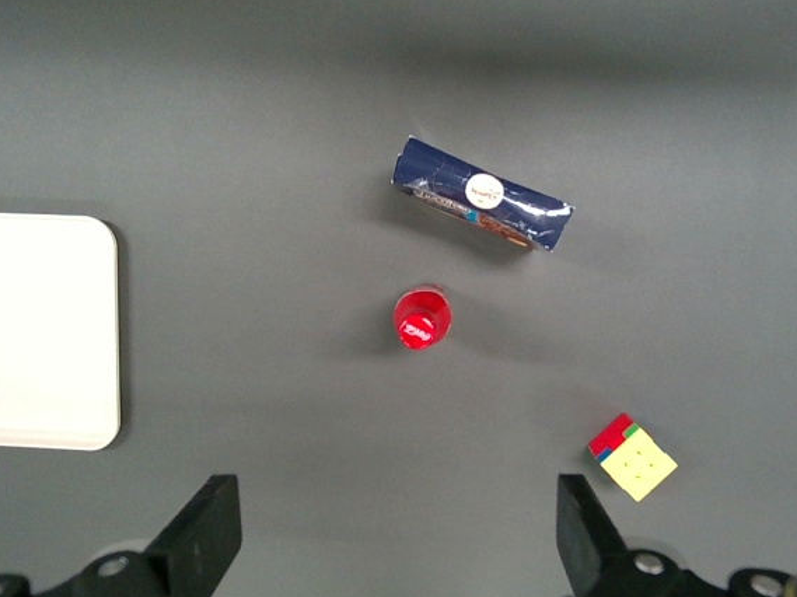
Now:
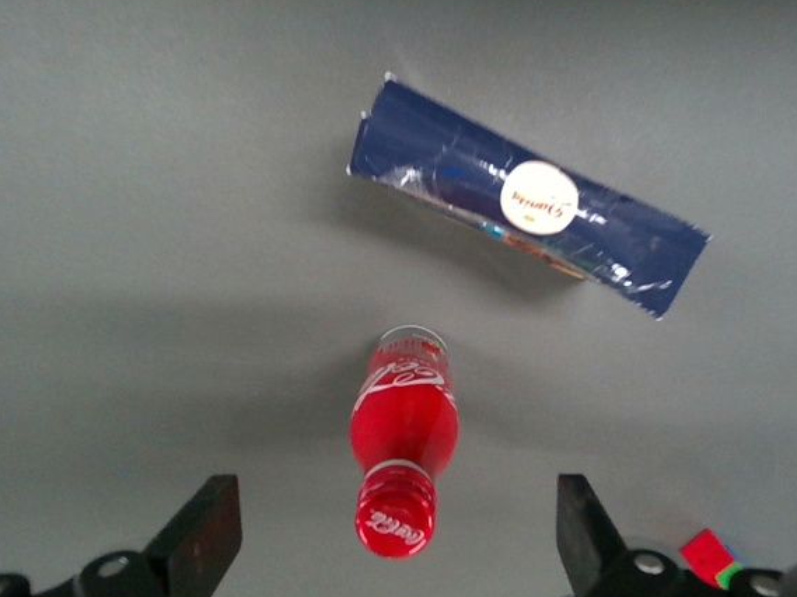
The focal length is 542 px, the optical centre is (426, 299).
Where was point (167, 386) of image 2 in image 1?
[279, 323]
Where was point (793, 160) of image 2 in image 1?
[654, 174]
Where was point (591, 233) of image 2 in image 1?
[511, 207]
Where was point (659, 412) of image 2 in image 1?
[585, 334]
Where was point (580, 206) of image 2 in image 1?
[505, 194]
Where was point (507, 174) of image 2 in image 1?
[468, 179]
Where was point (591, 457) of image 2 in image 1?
[544, 365]
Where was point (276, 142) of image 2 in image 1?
[346, 174]
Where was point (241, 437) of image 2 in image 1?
[323, 355]
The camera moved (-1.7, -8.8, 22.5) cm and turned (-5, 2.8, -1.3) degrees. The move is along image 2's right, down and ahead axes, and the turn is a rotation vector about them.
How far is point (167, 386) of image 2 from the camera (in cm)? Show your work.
Same point in image 1: (279, 323)
Lens distortion: small
With the camera's turn undone = (279, 323) rotated by (5, -2.8, 1.3) degrees = (250, 272)
Disparity in y = 272 - 386 = -114 px
Pixels from centre = 272 - 299 = -27 px
Depth = (focal length * move down - pixels from centre * move ahead) / disparity = (542 * (-8.8) - (-27) * 22.5) / (-114) = (-4769.6 - (-607.5)) / (-114) = -4162.1 / (-114) = 36.5 cm
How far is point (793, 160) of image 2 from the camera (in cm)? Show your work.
Same point in image 1: (654, 174)
Lens distortion: small
With the camera's turn undone = (654, 174) rotated by (5, -2.8, 1.3) degrees = (632, 131)
Disparity in x = 632 - 793 = -161 px
Pixels from centre = 632 - 426 = 206 px
Depth = (focal length * move right - pixels from centre * move ahead) / disparity = (542 * (-1.7) - 206 * 22.5) / (-161) = (-921.4 - 4635) / (-161) = -5556.4 / (-161) = 34.5 cm
